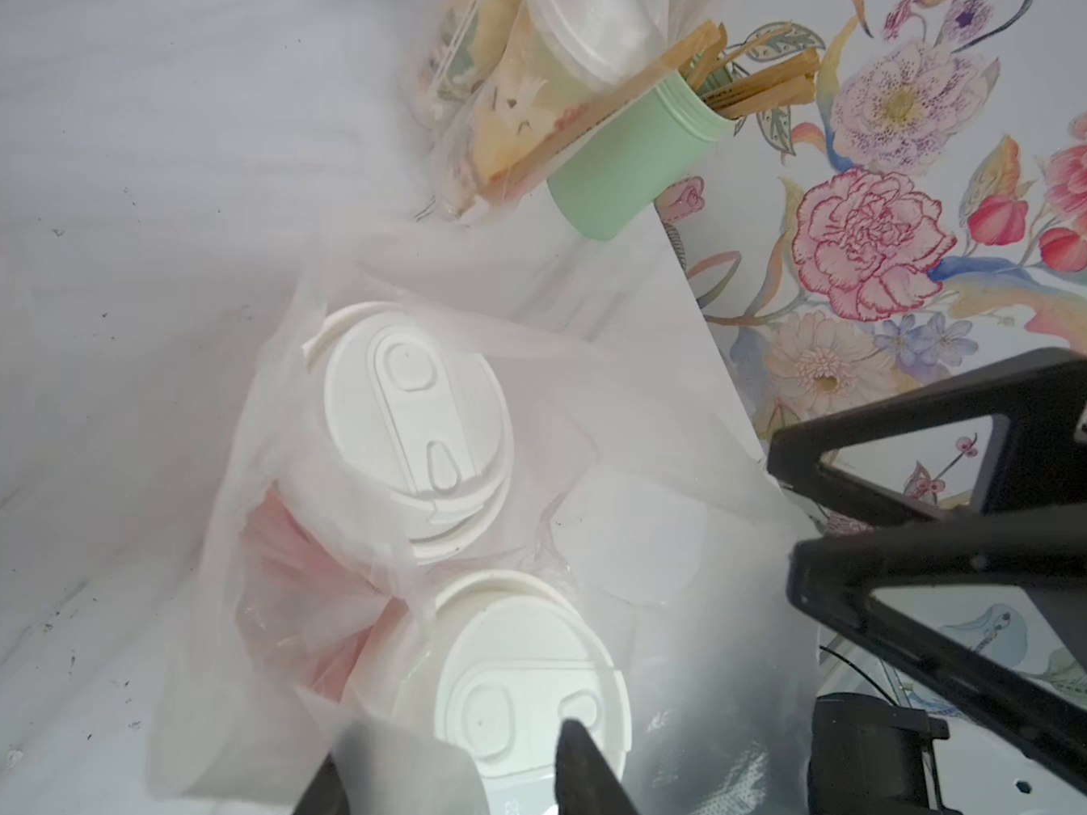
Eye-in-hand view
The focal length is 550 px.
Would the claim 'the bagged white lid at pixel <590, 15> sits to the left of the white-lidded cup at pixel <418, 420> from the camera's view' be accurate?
no

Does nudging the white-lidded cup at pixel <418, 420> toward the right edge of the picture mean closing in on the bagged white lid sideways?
yes

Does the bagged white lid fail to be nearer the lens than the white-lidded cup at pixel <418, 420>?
yes

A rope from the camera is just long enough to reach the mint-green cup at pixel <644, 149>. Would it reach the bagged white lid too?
yes

